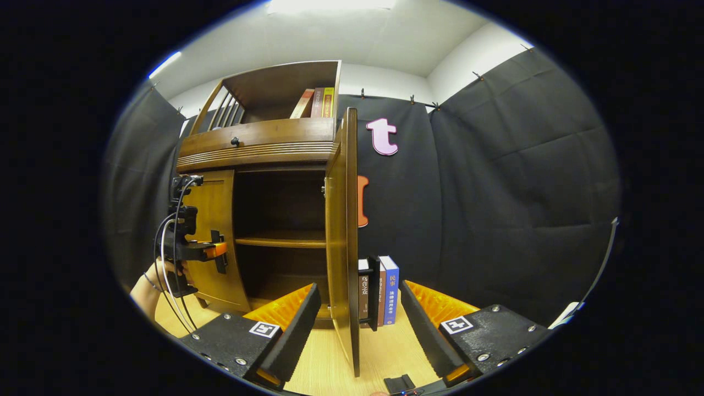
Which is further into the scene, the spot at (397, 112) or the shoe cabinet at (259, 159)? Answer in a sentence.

Ranking the spot at (397, 112) and the shoe cabinet at (259, 159) by depth, the farther comes out as the spot at (397, 112).

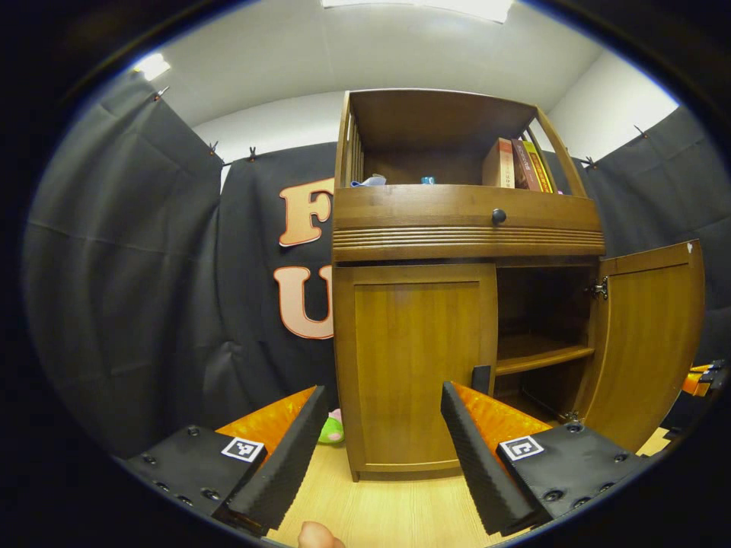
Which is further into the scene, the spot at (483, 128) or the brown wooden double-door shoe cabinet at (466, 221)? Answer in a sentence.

Ranking the spot at (483, 128) and the brown wooden double-door shoe cabinet at (466, 221) by depth, the farther comes out as the spot at (483, 128).

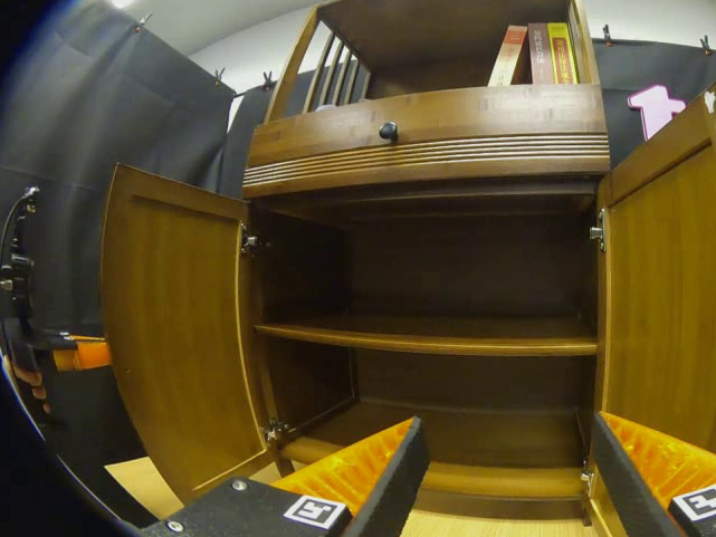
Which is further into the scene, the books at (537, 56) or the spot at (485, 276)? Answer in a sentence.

Ranking the books at (537, 56) and the spot at (485, 276) by depth, the farther comes out as the spot at (485, 276).

